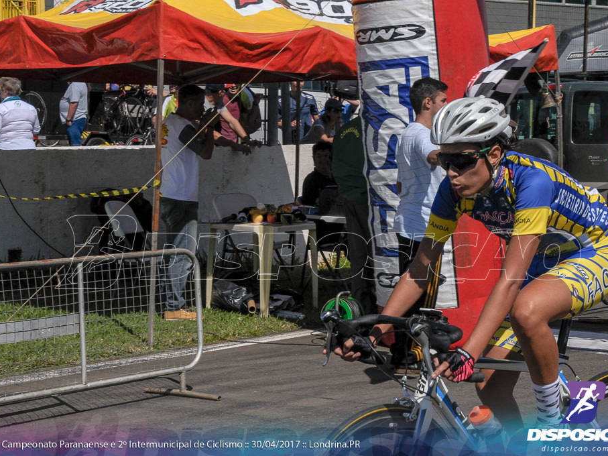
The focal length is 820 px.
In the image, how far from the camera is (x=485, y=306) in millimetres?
3266

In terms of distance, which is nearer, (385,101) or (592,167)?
(385,101)

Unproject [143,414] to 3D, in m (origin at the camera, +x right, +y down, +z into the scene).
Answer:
(-1.13, 1.31, 5.77)

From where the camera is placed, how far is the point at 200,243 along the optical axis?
10695 mm

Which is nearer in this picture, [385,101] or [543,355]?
[543,355]

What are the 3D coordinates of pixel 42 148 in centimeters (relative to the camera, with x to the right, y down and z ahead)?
(-331, -101, 1043)

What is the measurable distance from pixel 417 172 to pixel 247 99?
7.44m

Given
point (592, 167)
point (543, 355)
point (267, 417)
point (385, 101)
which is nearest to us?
point (543, 355)

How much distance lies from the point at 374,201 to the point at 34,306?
11.0 feet

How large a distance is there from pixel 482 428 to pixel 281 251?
8.15 metres

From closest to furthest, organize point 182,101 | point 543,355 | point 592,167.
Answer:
point 543,355 < point 182,101 < point 592,167

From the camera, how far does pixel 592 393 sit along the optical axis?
3619mm

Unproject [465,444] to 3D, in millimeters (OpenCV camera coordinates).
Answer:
(623, 834, 3157)

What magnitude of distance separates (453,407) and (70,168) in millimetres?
8210

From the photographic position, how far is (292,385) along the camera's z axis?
6505mm

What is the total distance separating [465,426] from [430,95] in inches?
151

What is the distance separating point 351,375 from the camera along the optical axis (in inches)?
268

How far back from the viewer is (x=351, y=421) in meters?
2.99

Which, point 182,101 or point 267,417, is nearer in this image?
point 267,417

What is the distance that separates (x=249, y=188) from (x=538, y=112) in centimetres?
559

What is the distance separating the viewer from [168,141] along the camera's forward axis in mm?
8829

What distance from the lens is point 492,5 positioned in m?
29.6

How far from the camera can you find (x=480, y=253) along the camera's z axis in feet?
22.6
